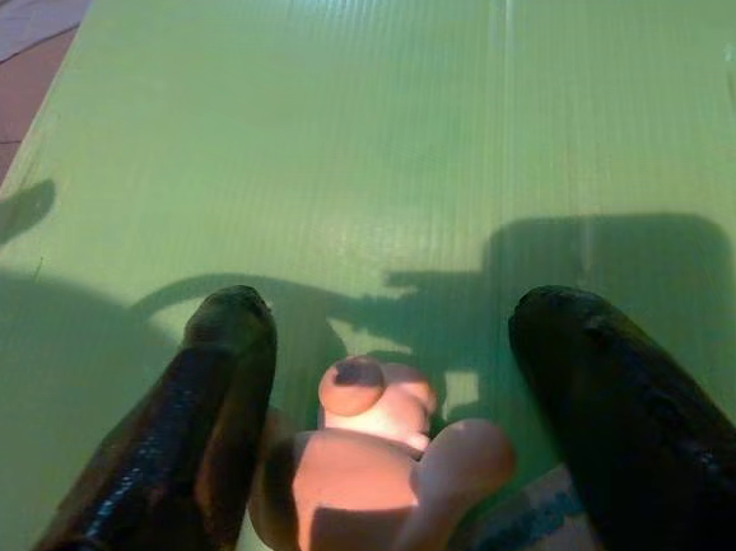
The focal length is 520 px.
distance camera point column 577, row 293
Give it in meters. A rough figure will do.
0.10 meters
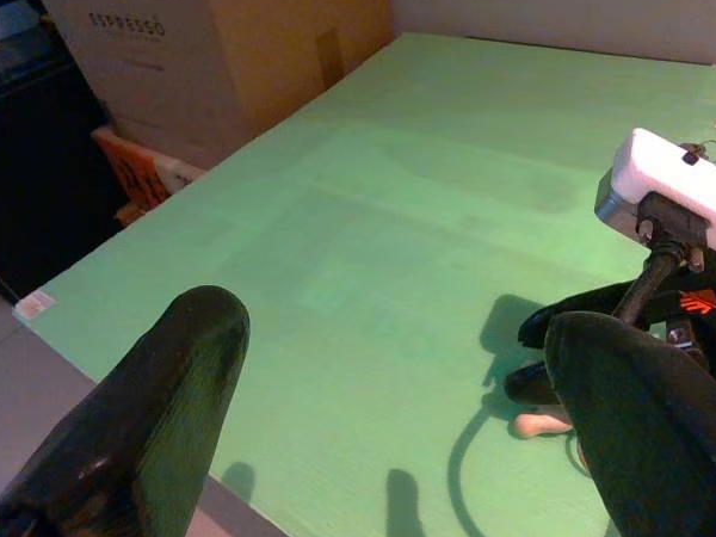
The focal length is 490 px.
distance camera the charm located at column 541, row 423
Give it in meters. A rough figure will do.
0.23 meters
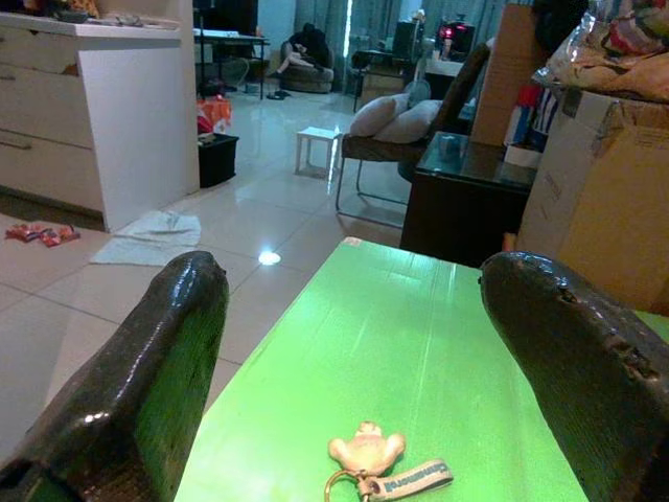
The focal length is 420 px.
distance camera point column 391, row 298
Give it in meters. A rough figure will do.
0.50 meters
